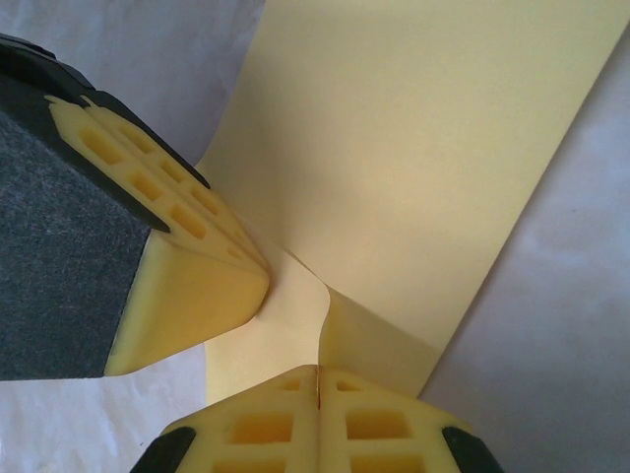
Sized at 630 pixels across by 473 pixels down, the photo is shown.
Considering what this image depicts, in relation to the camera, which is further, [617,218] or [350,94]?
[350,94]

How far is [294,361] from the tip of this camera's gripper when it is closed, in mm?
11

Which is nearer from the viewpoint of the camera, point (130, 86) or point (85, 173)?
point (85, 173)

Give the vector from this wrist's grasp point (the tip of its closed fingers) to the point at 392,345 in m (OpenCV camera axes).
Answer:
(0.017, -0.012, -0.005)

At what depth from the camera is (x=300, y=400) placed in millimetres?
73

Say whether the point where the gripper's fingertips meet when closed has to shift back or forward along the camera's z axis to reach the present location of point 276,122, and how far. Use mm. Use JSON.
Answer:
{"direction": "forward", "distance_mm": 24}

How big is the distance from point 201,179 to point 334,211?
0.044 metres

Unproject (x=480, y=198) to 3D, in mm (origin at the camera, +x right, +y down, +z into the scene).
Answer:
(35, -9, 82)

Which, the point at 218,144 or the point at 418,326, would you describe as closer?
the point at 418,326

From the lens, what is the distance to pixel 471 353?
7.9 cm

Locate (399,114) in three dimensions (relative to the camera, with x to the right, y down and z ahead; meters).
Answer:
(0.021, -0.031, 0.095)

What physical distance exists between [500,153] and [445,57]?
2.8 centimetres

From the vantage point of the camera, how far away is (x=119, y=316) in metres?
0.076

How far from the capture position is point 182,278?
0.260 feet

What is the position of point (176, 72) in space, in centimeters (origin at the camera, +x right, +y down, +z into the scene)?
(-5.4, -6.5, 14.9)

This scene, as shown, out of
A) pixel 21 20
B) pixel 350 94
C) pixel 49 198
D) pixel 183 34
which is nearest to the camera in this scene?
pixel 49 198

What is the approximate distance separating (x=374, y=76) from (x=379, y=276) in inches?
2.05

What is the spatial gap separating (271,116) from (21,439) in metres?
0.185

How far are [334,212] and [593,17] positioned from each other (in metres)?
0.067

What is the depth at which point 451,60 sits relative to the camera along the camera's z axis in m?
0.090

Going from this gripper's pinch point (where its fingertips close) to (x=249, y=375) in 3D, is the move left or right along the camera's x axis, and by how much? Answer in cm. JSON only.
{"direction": "left", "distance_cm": 1.9}

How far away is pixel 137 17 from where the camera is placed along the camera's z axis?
0.565 feet

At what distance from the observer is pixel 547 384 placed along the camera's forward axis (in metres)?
0.071

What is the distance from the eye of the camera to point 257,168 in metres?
0.118

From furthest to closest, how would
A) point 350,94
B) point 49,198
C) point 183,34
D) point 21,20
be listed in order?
point 21,20
point 183,34
point 350,94
point 49,198

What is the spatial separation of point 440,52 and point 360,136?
0.027 meters

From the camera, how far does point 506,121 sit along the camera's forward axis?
0.081 m
